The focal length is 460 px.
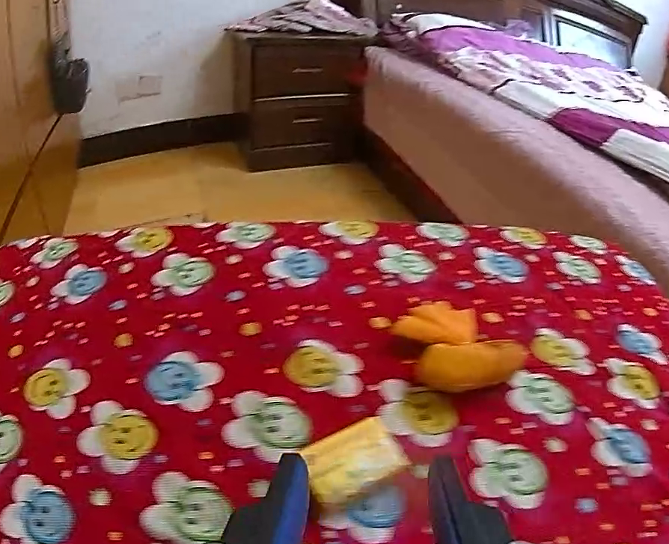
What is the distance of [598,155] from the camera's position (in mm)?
928

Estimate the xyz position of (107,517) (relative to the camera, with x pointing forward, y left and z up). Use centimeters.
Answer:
(15.6, 9.8, -9.7)

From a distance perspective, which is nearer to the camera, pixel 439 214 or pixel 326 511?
pixel 326 511

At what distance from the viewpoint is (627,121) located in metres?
1.15

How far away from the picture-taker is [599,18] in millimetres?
2026

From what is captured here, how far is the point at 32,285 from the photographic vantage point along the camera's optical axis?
0.881ft

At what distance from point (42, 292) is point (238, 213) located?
3.884ft

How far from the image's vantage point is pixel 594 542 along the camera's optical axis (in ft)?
0.51

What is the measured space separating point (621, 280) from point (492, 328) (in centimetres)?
15.3

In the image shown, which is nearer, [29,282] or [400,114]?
[29,282]

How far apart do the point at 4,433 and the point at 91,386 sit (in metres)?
0.06

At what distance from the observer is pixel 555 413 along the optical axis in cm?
21.5

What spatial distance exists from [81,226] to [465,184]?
1.18 meters

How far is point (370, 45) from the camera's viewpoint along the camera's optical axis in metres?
1.54

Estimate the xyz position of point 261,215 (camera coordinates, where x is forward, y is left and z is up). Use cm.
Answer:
(142.1, 22.7, 17.8)

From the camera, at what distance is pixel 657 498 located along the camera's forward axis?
0.17m

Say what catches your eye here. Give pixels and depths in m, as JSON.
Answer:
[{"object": "yellow packet", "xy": [354, 467], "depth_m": 0.170}, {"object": "red flowered tablecloth", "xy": [81, 424], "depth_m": 0.190}, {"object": "bed", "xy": [642, 170], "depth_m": 0.898}, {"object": "dark nightstand", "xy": [298, 95], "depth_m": 1.535}, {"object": "orange wrapper", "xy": [455, 355], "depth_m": 0.212}]

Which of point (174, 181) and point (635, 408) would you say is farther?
point (174, 181)
